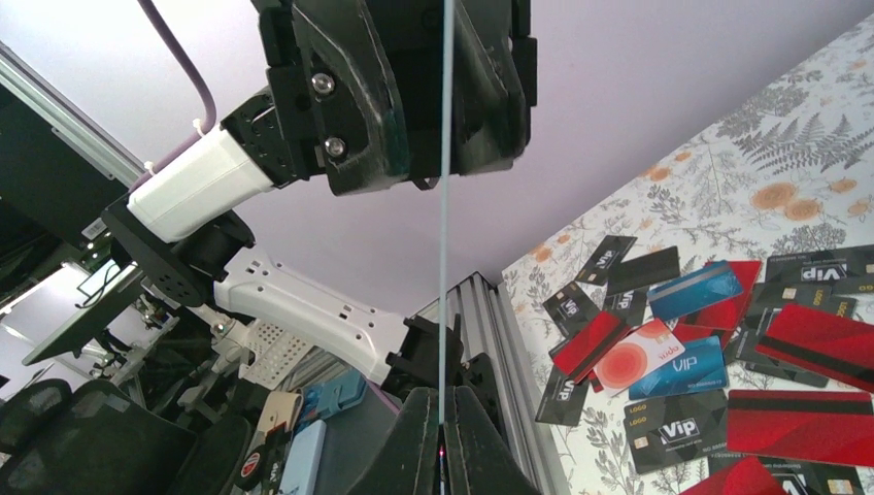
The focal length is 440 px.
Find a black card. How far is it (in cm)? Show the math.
Position in the image: (560, 411)
Edge pixels: (555, 424), (570, 380)
Size in the image = sqrt((570 - 555)^2 + (424 - 380)^2) = 46 px
Actual size: about 5.0 cm
Depth = focal length * actual size / size in the image = 440 * 5.0 / 46 = 47.8 cm
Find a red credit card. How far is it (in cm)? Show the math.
Position in the image: (787, 423)
Edge pixels: (800, 459), (801, 391)
Size in the image = sqrt((801 - 800)^2 + (459 - 391)^2) = 68 px
Actual size: about 5.0 cm
Depth = focal length * actual size / size in the image = 440 * 5.0 / 68 = 32.4 cm
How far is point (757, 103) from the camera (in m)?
0.607
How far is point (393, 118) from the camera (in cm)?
9.9
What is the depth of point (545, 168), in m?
0.702
